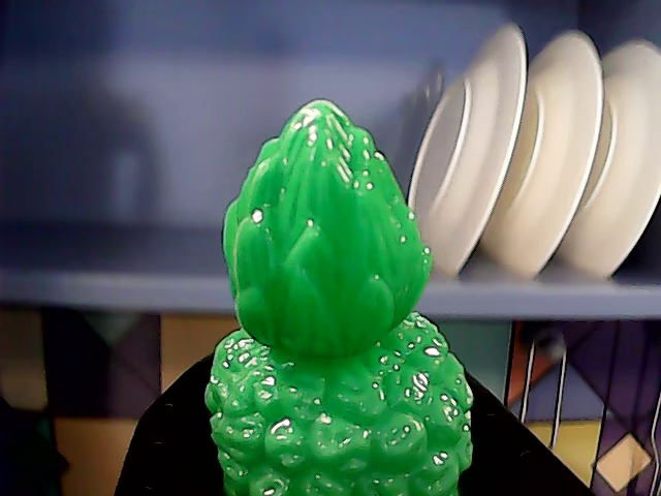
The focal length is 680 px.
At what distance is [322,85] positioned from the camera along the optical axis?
44.6 cm
